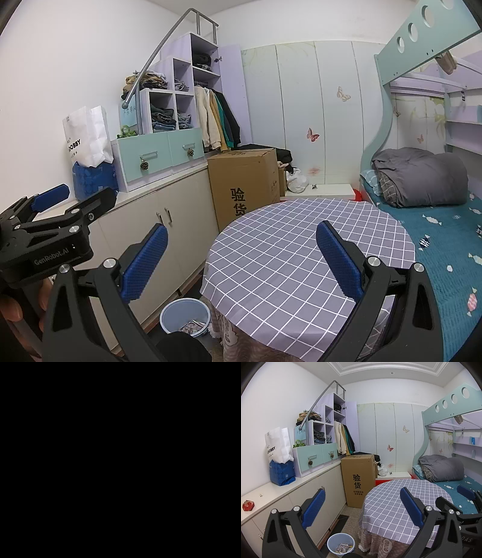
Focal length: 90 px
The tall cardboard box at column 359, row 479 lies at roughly 1.28 m from the camera.
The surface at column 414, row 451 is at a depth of 1.67 m.
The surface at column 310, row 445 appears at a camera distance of 0.91 m.
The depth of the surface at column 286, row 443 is 0.59 m.
